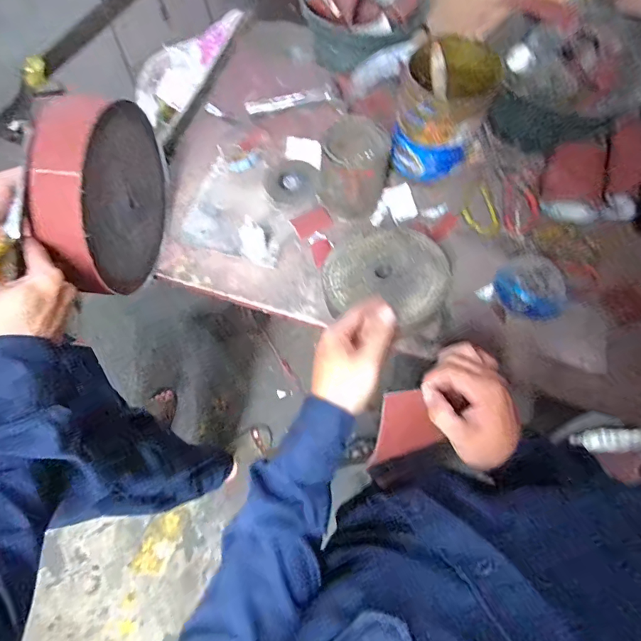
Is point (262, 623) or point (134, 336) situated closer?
point (262, 623)

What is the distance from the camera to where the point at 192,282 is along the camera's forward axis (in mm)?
647

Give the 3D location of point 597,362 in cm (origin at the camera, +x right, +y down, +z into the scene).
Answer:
(37.5, 5.6, 61.8)

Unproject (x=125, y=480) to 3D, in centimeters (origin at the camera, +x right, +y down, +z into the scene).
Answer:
(-31.7, 25.7, 69.7)

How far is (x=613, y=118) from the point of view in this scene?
68.4 centimetres

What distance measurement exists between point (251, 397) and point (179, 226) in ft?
3.09

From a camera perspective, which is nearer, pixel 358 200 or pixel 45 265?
pixel 45 265

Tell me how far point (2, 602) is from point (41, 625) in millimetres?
1285

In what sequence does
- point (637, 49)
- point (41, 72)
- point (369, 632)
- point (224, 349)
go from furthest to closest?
1. point (41, 72)
2. point (224, 349)
3. point (637, 49)
4. point (369, 632)

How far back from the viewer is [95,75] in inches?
79.01

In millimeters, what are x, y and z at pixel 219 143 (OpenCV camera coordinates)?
(-179, -313, 754)

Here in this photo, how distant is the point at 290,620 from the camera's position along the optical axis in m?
0.35

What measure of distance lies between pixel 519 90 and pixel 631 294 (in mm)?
339

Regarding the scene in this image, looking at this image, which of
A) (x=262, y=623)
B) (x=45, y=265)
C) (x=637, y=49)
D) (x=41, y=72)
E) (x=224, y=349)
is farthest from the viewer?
(x=41, y=72)

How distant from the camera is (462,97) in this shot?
66.6cm

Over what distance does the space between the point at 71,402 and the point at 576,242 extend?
799 millimetres

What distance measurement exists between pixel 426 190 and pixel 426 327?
234 millimetres

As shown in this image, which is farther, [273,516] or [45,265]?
[45,265]

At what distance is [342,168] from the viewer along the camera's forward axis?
1.946 ft

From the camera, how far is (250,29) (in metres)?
0.99

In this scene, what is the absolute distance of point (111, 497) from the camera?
675 millimetres

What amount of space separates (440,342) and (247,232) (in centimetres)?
31.3

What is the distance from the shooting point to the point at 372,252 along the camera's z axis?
60.8 centimetres
